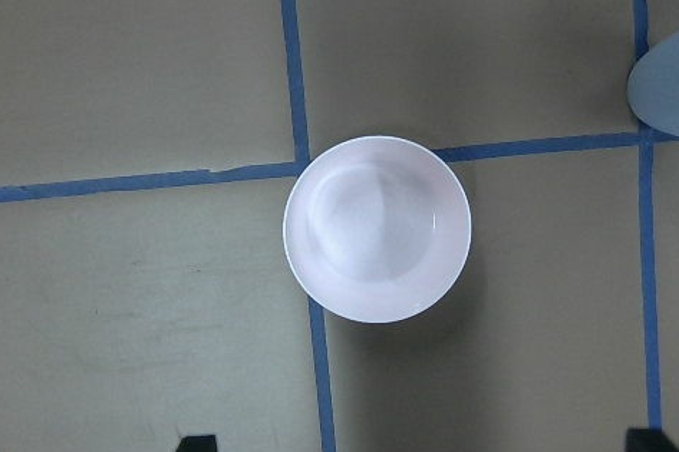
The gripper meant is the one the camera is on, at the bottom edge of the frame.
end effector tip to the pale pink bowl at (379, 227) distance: 31 centimeters.
